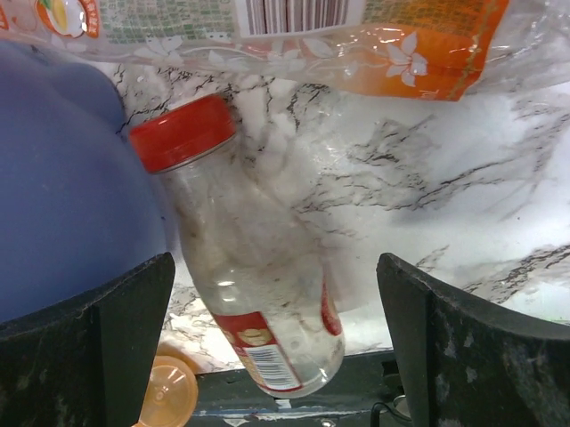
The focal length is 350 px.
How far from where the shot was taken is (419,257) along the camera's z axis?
0.552 feet

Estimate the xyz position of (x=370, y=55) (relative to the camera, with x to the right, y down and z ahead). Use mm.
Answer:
(24, -47, 101)

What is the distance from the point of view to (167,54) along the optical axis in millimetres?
100

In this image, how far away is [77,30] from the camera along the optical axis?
0.094 m

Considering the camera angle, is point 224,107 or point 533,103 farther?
point 224,107

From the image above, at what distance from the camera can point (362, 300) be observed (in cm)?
19.9

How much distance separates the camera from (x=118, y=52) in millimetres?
99

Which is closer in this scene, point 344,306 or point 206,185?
point 206,185

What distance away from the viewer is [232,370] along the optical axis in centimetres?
30.2

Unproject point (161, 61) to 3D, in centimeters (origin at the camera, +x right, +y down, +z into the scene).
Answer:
(-3.8, -4.6, 10.4)

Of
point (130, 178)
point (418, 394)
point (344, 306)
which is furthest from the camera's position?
point (344, 306)

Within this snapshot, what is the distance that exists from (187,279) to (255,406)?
6.80 inches

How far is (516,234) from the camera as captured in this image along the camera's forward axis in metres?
0.146

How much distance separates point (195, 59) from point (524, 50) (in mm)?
102

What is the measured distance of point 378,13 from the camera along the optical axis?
0.091 meters

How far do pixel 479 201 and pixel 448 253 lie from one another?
0.031m

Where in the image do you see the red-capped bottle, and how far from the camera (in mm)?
(255,284), 147 mm
